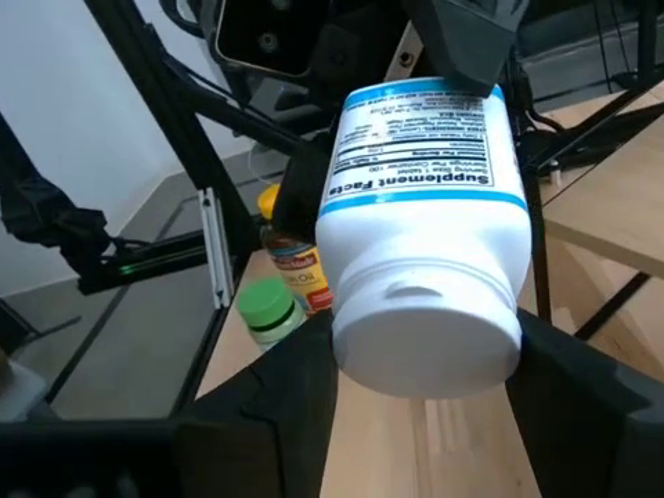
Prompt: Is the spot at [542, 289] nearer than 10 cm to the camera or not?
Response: no

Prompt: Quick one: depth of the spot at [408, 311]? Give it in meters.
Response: 0.079

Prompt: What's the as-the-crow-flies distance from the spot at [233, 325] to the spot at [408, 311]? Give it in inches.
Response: 18.5

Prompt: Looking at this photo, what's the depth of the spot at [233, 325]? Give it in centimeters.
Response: 52.5

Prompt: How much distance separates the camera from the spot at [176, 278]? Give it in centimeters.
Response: 69.9

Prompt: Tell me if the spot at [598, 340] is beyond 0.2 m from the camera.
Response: yes

